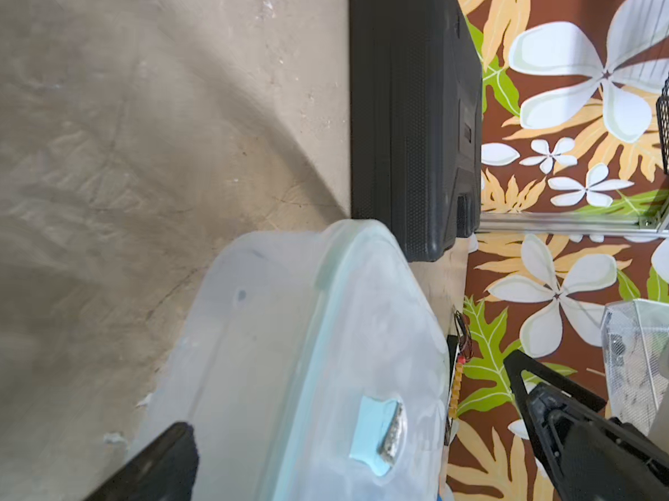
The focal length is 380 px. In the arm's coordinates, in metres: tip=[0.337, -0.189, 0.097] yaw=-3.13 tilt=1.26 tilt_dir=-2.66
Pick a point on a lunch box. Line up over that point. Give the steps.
Lunch box: pixel (312, 368)
Where the gripper would land: (310, 430)
Offset right in the picture ≈ 0.002 m
Offset up in the picture ≈ 0.015 m
Picture right, in the arm's axes = (cos(yaw), sin(yaw)) = (cos(-3.13), sin(-3.13)) = (-1.000, -0.012)
Picture up, in the arm's axes = (-sin(yaw), cos(yaw)) = (0.012, -1.000)
Move = offset right × picture right + offset up × picture up = 0.002 × (-1.000, -0.012) + 0.015 × (0.012, -1.000) = (-0.002, -0.015) m
Goal = tip + move = (0.337, -0.189) + (-0.002, -0.015) = (0.335, -0.204) m
Length of the move = √((-0.002)² + (-0.015)²) = 0.015 m
Lined up before moving (within 0.02 m)? 0.015 < 0.02, so yes
